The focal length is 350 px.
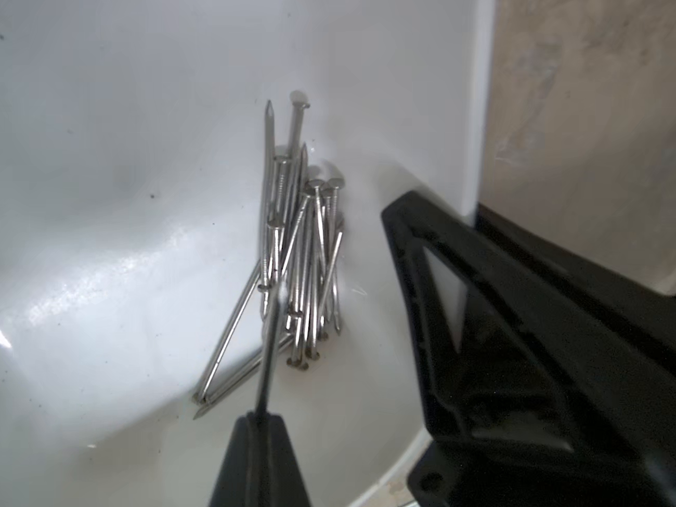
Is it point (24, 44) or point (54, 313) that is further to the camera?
point (54, 313)

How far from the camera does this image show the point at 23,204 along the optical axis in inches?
4.21

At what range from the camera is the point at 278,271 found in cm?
15.8

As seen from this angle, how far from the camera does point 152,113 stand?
0.116 meters

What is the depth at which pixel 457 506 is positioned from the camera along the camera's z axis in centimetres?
12.4

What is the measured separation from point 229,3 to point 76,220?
0.094 m

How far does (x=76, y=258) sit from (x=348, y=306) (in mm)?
121

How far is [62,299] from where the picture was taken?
12.4 centimetres

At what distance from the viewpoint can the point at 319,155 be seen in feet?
0.474

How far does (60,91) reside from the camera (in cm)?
10.1

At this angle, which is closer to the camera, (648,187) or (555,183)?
(555,183)

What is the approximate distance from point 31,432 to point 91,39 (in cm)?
15.2

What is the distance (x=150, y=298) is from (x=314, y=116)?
10.1 cm

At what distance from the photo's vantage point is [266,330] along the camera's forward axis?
0.565ft

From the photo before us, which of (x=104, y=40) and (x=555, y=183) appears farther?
(x=555, y=183)

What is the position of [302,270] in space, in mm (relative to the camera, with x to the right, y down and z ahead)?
(-17, 7, 160)

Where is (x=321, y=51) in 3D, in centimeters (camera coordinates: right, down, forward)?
(-0.7, -7.0, 12.7)
